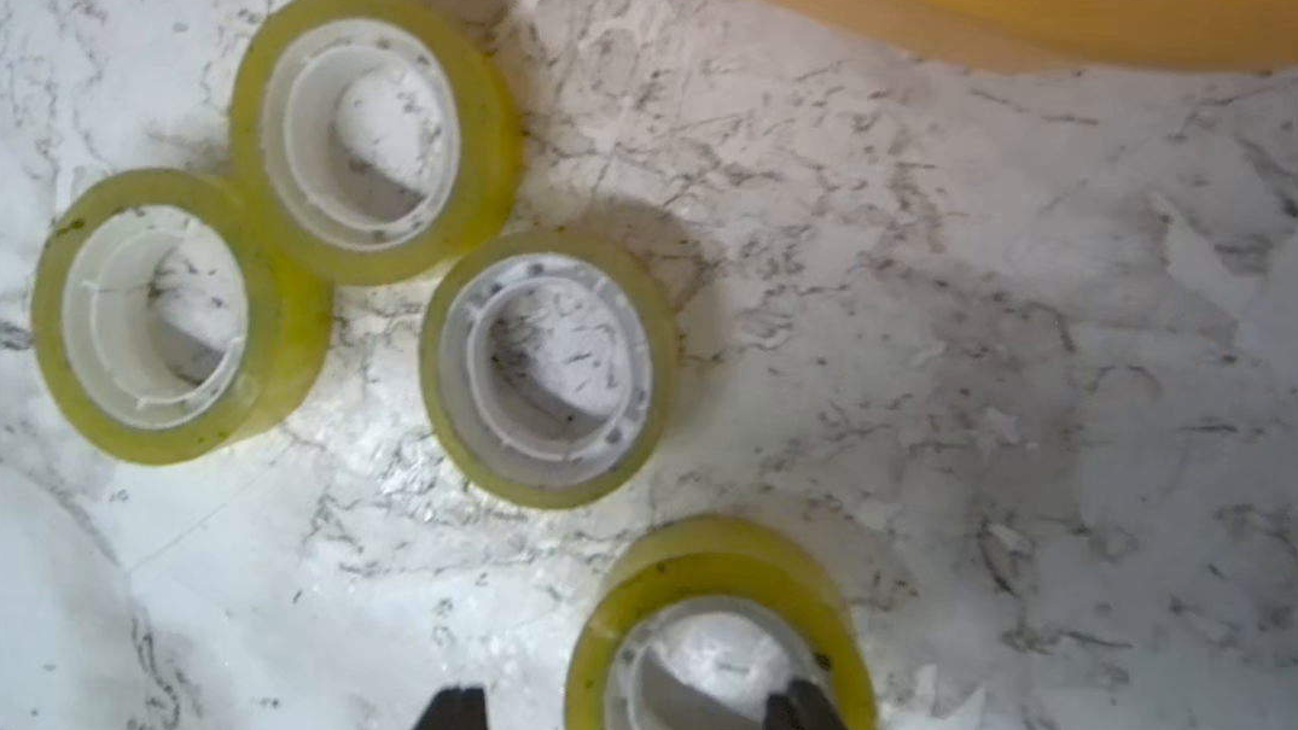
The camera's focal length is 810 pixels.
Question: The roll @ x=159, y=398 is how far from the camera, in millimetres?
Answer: approximately 147 millimetres

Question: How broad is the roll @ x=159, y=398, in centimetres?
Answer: approximately 4.8 centimetres

